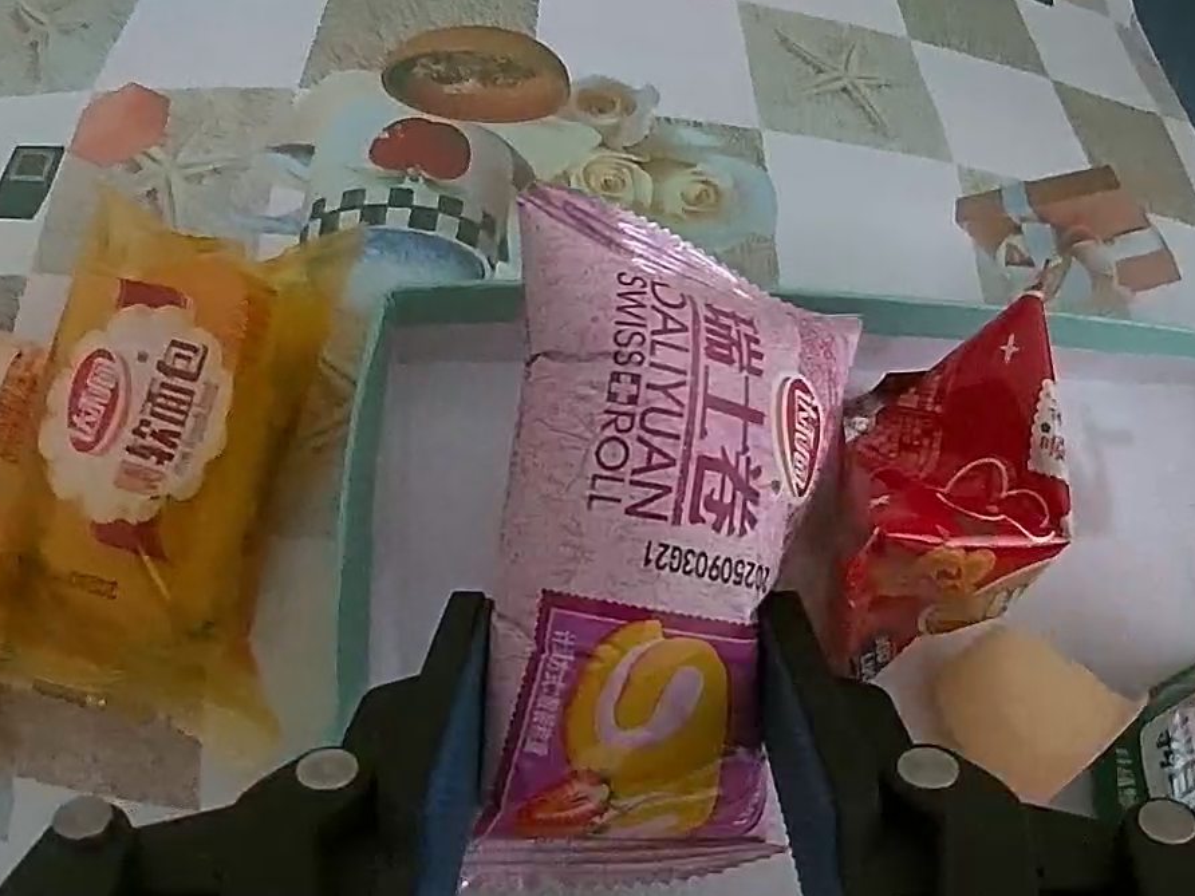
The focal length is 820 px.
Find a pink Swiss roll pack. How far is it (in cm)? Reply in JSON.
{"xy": [663, 504], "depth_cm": 10.4}
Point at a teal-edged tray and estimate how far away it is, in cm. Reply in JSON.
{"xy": [371, 423], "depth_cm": 14.8}
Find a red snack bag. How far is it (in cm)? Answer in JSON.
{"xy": [951, 490], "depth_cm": 14.0}
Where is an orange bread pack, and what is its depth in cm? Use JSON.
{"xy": [148, 450], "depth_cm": 12.3}
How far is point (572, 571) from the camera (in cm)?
10.3
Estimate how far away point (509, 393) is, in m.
0.178
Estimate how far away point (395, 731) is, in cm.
8.4
